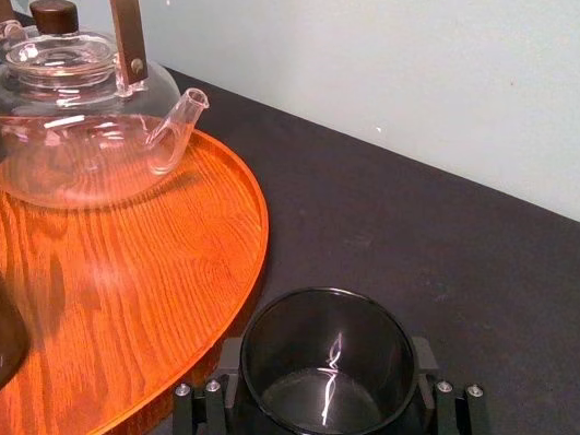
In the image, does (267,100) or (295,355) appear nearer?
(295,355)

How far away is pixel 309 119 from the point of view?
466mm

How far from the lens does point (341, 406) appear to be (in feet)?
0.61

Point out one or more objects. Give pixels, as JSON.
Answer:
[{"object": "glass", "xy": [328, 359]}]

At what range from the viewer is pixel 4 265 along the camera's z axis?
26.3 cm

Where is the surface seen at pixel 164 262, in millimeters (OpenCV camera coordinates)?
(-78, 28, 271)

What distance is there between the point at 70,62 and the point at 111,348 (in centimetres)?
18.1

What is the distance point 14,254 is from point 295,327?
19.3cm

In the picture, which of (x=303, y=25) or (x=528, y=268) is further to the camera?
(x=303, y=25)

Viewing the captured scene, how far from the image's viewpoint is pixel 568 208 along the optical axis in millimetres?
349

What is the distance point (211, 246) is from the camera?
0.28m

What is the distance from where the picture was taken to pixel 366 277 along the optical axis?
0.900ft

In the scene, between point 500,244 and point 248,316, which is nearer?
point 248,316

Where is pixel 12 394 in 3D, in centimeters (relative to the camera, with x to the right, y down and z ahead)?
(-12.6, 8.0, 19.9)

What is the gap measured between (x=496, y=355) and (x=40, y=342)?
0.24 m

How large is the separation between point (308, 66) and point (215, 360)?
31.9cm

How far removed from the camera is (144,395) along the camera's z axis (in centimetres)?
20.1

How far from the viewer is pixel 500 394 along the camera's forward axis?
0.694ft
